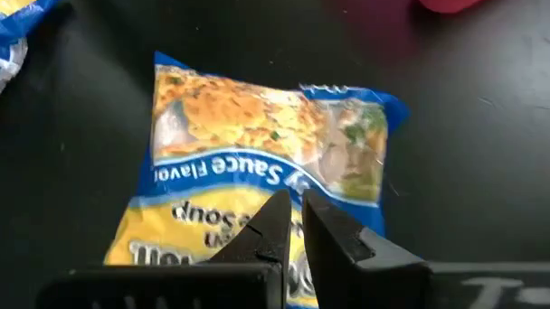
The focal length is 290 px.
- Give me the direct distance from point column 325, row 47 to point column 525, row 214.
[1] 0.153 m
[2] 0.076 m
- [1]
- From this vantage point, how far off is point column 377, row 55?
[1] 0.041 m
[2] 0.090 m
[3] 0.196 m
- [3]
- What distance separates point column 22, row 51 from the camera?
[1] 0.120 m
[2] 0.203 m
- [2]
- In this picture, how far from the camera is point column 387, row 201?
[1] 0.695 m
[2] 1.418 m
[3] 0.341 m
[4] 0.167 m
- [4]
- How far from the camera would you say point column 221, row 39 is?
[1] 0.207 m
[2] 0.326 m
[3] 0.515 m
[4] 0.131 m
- [1]
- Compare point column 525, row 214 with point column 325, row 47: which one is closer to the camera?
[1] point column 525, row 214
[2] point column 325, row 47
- [1]
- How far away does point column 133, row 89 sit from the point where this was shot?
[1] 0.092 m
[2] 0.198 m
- [2]
